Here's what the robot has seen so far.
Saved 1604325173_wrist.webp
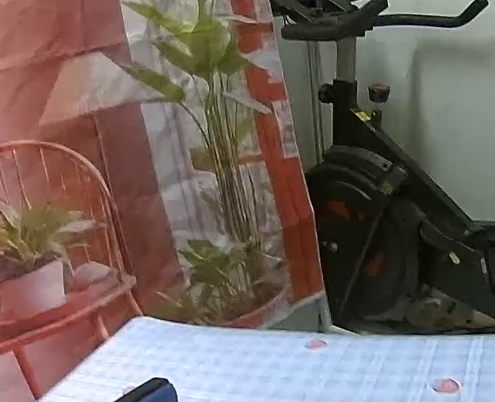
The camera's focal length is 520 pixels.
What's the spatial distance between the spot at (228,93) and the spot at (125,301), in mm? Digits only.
530
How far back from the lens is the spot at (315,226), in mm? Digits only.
1411
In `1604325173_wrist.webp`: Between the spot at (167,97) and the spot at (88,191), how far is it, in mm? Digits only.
270
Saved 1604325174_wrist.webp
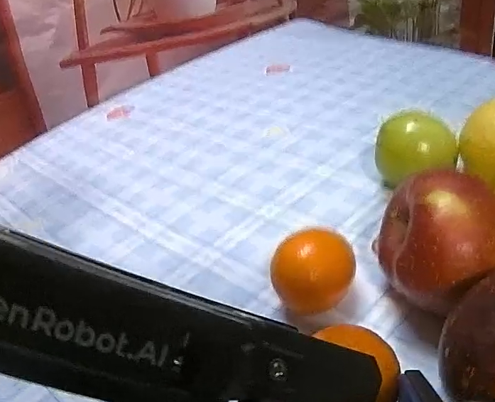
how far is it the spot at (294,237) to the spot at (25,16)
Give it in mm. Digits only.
849
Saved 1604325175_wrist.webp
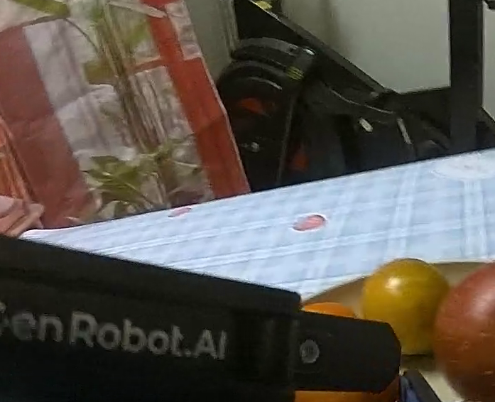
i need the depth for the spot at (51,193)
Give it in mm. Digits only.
1074
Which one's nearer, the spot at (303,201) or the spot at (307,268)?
spot at (307,268)
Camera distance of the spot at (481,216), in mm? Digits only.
327
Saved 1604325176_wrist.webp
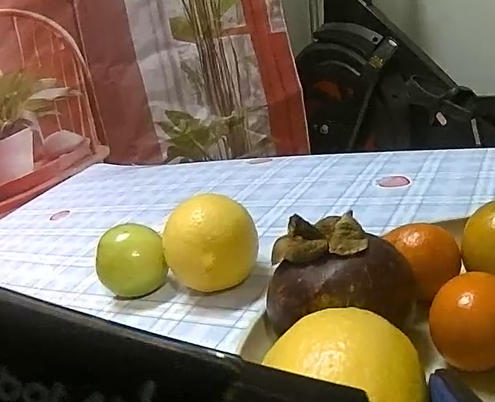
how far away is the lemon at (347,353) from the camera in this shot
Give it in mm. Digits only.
127
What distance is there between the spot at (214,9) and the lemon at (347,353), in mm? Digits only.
1152
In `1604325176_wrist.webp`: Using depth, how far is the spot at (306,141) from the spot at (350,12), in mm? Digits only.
354
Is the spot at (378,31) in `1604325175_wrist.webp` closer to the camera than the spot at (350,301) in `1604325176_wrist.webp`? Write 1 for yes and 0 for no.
0
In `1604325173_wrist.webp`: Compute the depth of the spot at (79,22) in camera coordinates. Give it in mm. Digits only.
1021
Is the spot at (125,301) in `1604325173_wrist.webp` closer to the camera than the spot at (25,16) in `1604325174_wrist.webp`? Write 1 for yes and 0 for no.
0
